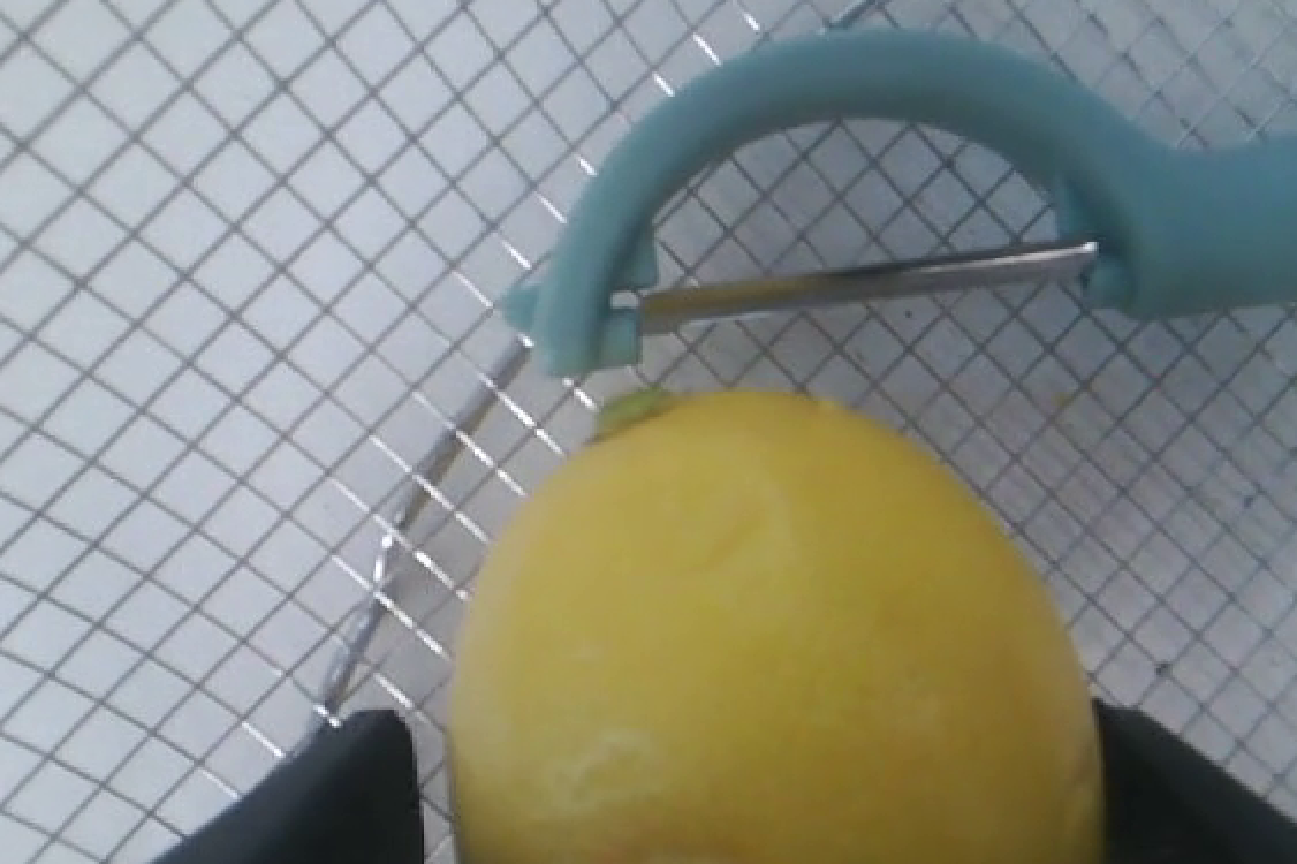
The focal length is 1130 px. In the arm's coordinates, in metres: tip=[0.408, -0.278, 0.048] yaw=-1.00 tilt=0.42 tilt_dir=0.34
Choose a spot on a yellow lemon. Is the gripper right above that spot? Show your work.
Yellow lemon: pixel (775, 745)
Where the gripper would land: (749, 790)
Offset right in the image ≈ -0.002 m
Offset up in the image ≈ 0.011 m
Image right, in the arm's axes = (cos(yaw), sin(yaw)) = (cos(-1.00), sin(-1.00)) = (0.540, -0.841)
Image up, in the arm's axes = (-sin(yaw), cos(yaw)) = (0.841, 0.540)
Move = offset right · image right + offset up · image up = -0.002 · (0.540, -0.841) + 0.011 · (0.841, 0.540) = (0.008, 0.008) m
Target = tip + move = (0.408, -0.278) + (0.008, 0.008) = (0.416, -0.270) m
Distance to move = √(0.008² + 0.008²) = 0.011 m
Lined up (within 0.02 m)? 0.011 < 0.02, so yes
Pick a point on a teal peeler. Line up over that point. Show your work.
Teal peeler: pixel (1104, 180)
Where the gripper would land: (749, 790)
Offset right in the image ≈ 0.037 m
Offset up in the image ≈ 0.064 m
Image right, in the arm's axes = (cos(yaw), sin(yaw)) = (cos(-1.00), sin(-1.00)) = (0.540, -0.841)
Image up, in the arm's axes = (-sin(yaw), cos(yaw)) = (0.841, 0.540)
Move = offset right · image right + offset up · image up = 0.037 · (0.540, -0.841) + 0.064 · (0.841, 0.540) = (0.074, 0.003) m
Target = tip + move = (0.408, -0.278) + (0.074, 0.003) = (0.482, -0.275) m
Distance to move = √(0.074² + 0.003²) = 0.074 m
Lined up to begin with (within 0.02 m)? 0.074 ≥ 0.02, so no
